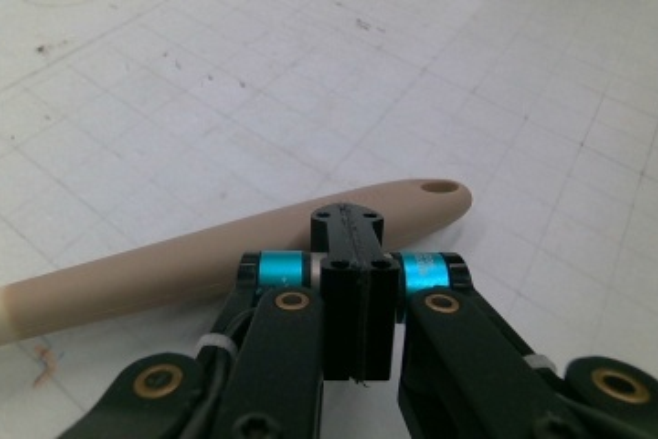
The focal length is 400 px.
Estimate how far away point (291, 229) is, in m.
0.098
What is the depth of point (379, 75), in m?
0.175
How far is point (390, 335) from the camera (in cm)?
7.4
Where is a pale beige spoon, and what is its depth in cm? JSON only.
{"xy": [192, 266], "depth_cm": 9.1}
